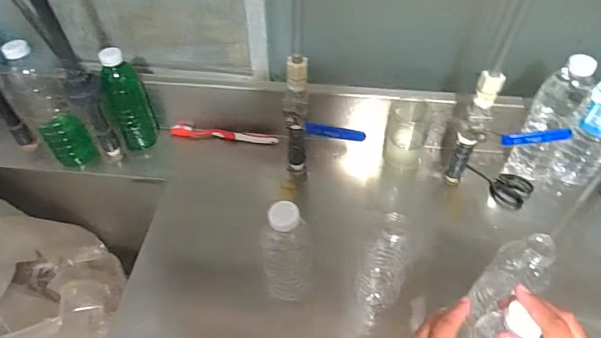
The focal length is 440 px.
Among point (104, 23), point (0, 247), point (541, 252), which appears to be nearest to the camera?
point (541, 252)

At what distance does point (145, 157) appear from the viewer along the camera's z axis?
0.779 meters

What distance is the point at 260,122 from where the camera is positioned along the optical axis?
0.795 meters

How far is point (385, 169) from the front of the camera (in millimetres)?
734

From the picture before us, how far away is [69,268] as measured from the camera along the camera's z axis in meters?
0.804

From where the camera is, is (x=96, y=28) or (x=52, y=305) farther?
(x=96, y=28)

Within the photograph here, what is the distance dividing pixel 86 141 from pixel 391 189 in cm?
52.6

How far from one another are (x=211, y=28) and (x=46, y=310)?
1.741 feet

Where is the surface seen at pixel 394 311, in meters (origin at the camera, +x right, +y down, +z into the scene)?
(0.119, 0.180, 0.555)

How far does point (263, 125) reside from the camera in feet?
2.614

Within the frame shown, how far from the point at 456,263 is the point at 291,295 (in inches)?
10.19

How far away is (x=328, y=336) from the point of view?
55.9 cm

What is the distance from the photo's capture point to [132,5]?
0.764m

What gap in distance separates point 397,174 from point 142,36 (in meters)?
0.521

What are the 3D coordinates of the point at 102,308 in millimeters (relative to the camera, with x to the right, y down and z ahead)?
(-285, 200, 632)

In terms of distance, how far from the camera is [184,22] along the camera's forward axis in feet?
2.549

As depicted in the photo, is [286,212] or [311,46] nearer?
[286,212]

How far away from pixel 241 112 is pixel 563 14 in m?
0.549

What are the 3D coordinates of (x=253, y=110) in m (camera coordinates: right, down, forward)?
(-0.085, -0.106, 0.789)

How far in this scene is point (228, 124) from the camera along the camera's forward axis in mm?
800

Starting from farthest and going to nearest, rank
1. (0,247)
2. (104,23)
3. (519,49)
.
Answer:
(104,23) > (519,49) > (0,247)

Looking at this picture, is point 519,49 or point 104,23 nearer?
point 519,49

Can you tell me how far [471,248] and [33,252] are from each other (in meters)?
0.698
